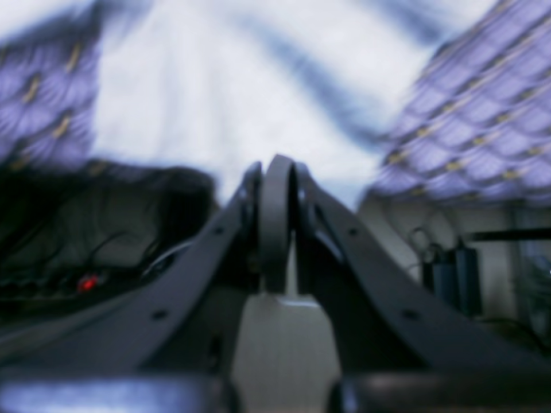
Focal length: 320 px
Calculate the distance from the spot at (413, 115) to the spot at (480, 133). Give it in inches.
approx. 1.9 inches
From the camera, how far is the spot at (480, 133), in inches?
approx. 7.9 inches
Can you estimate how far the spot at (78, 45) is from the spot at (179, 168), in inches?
approx. 3.3 inches
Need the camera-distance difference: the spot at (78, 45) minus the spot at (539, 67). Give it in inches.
approx. -1.2 inches
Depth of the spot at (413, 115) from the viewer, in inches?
approx. 7.8 inches
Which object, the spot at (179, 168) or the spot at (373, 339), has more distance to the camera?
the spot at (179, 168)
